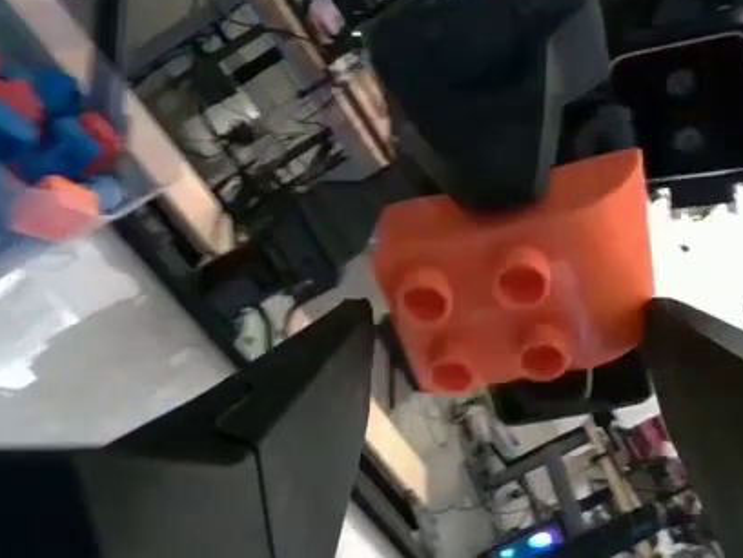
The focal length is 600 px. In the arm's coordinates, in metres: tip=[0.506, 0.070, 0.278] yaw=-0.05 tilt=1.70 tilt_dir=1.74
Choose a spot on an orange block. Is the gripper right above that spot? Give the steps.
Orange block: at (518, 290)
Spot straight below the gripper: (501, 329)
Offset right in the picture ≈ -0.006 m (as if seen from straight overhead; perspective puts the point's pixel right of the landing spot)
Offset up in the picture ≈ -0.004 m
Picture right, in the arm's axes = (cos(yaw), sin(yaw)) = (cos(-0.05), sin(-0.05)) = (0.999, -0.050)
Picture up, in the arm's axes = (-sin(yaw), cos(yaw)) = (0.050, 0.999)
Move = offset right × picture right + offset up × picture up = -0.006 × (0.999, -0.050) + (-0.004) × (0.050, 0.999) = (-0.006, -0.004) m
Target = tip + move = (0.506, 0.070) + (-0.006, -0.004) = (0.500, 0.066) m
Length of the move = √((-0.006)² + (-0.004)²) = 0.007 m
Lined up (within 0.02 m)? 0.007 < 0.02, so yes
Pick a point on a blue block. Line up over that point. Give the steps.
Blue block: at (57, 90)
Spot straight below the gripper: (501, 329)
Offset right in the picture ≈ -0.213 m
Offset up in the picture ≈ 0.305 m
Picture right, in the arm's axes = (cos(yaw), sin(yaw)) = (cos(-0.05), sin(-0.05)) = (0.999, -0.050)
Picture up, in the arm's axes = (-sin(yaw), cos(yaw)) = (0.050, 0.999)
Move = offset right × picture right + offset up × picture up = -0.213 × (0.999, -0.050) + 0.305 × (0.050, 0.999) = (-0.198, 0.315) m
Target = tip + move = (0.506, 0.070) + (-0.198, 0.315) = (0.308, 0.385) m
Length of the move = √((-0.198)² + 0.315²) = 0.372 m
Lined up already (within 0.02 m)? 0.372 ≥ 0.02, so no
